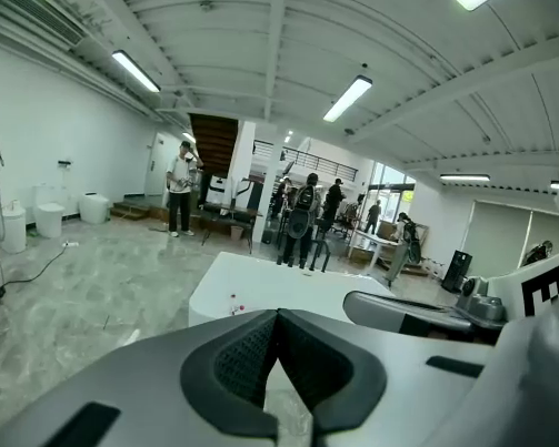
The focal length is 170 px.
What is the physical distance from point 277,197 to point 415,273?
4538mm

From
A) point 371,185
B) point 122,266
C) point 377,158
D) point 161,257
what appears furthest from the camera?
point 371,185

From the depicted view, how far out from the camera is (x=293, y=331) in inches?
3.28

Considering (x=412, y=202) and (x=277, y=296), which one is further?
(x=412, y=202)

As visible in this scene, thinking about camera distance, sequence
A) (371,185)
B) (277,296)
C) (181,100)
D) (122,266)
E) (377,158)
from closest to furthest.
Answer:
(277,296) < (122,266) < (181,100) < (377,158) < (371,185)

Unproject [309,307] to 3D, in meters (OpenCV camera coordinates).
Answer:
(0.227, 0.637, 1.176)

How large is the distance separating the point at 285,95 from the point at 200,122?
2398 millimetres

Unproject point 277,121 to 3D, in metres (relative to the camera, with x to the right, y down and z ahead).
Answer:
(-0.047, -2.368, 3.559)

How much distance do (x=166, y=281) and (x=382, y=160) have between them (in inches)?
203.45

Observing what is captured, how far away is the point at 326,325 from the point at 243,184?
4.186 meters

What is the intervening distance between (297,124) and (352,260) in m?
3.583

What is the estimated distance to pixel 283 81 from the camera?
2.301m

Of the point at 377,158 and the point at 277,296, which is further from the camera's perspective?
the point at 377,158

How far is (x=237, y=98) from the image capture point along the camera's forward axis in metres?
3.074

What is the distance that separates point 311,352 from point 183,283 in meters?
2.044

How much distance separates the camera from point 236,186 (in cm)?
400.2

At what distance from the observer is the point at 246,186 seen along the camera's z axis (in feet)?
13.255

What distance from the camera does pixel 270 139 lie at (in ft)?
14.545

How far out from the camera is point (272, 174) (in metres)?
3.753

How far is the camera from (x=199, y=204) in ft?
13.890

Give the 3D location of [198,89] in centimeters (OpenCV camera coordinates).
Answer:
(-165.2, -277.7, 272.6)

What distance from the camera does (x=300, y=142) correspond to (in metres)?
4.500

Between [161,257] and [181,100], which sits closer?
[161,257]
